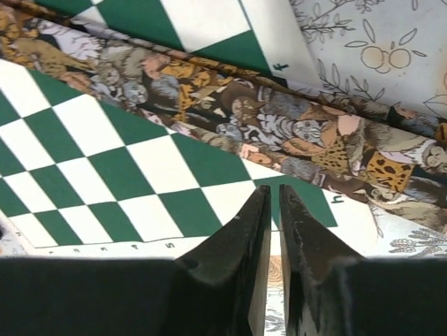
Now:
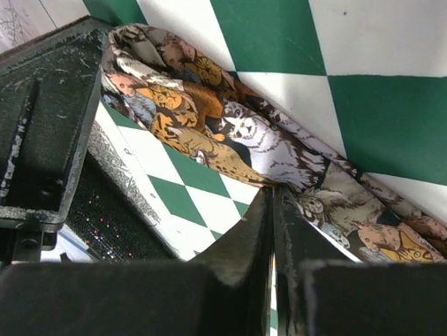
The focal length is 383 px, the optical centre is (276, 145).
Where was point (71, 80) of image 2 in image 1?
out of view
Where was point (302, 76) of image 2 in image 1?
out of view
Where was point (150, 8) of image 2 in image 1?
out of view
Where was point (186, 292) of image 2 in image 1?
on the gripper
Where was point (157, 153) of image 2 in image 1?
out of view
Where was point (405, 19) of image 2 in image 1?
out of view
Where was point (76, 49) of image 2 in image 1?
out of view
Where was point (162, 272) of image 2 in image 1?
on the gripper
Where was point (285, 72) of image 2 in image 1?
out of view
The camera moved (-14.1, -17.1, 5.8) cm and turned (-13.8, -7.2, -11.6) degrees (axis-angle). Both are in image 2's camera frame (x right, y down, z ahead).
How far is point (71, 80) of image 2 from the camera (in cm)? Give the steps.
Match in image 1: out of view, so can't triangulate
Estimated depth ≈ 15.2 cm
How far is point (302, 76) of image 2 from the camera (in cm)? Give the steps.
Match in image 1: out of view, so can't triangulate
Estimated depth ≈ 12.0 cm
